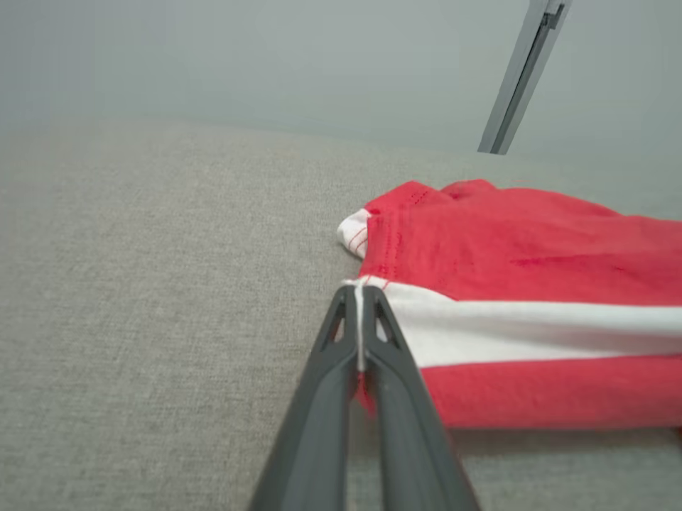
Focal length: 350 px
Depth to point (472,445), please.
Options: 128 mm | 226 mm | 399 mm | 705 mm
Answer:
128 mm
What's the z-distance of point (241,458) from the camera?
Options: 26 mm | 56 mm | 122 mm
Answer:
122 mm
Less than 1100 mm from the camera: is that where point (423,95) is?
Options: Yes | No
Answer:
Yes
